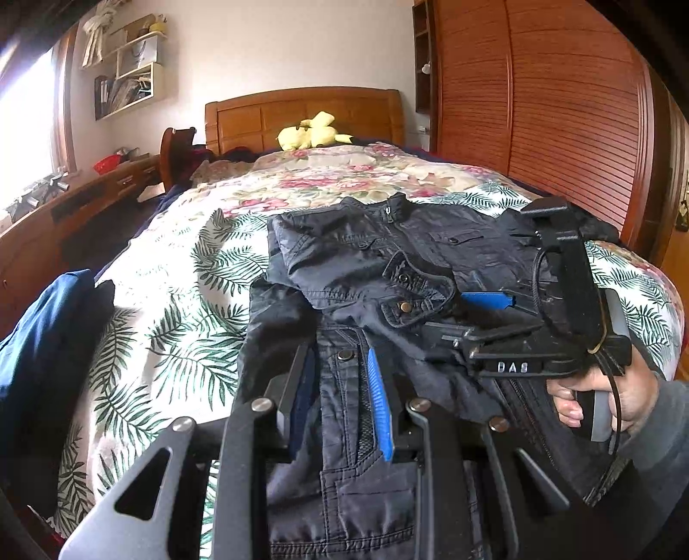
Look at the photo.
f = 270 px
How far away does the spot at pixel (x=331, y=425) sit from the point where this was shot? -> Depth: 16.6 cm.
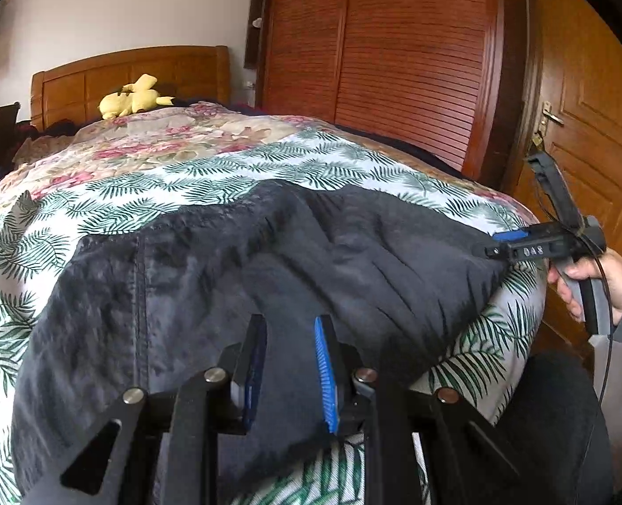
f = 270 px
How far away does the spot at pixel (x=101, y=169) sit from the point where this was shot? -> Depth: 57.2 cm.
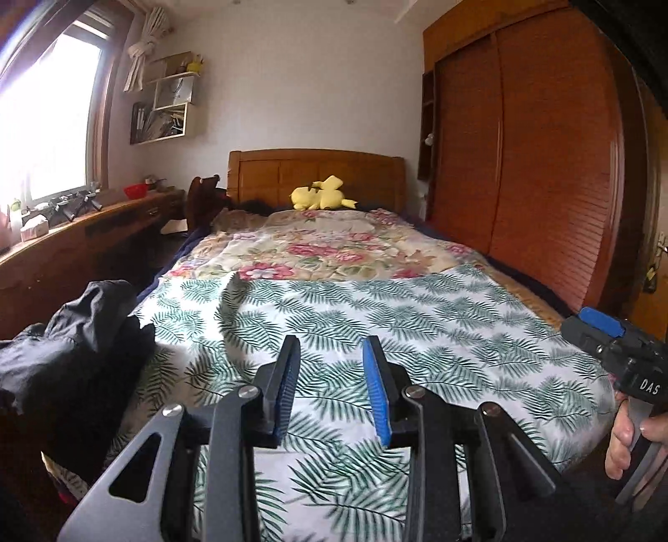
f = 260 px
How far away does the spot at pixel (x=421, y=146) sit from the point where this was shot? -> Depth: 197.3 cm.
